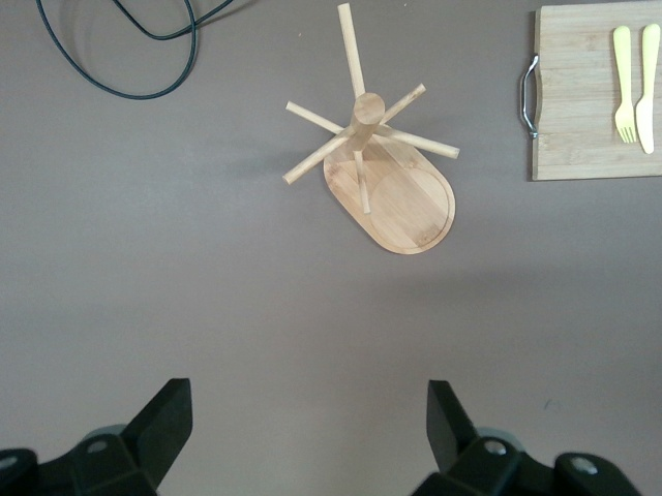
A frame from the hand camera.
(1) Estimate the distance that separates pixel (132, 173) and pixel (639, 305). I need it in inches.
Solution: around 31.8 inches
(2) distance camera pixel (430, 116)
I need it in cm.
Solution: around 58.9 centimetres
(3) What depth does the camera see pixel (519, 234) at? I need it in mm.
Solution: around 610 millimetres
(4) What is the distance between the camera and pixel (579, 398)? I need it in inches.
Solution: around 25.3 inches
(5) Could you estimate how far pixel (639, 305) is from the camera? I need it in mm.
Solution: around 624 millimetres
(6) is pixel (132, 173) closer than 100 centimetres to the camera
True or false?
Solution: true
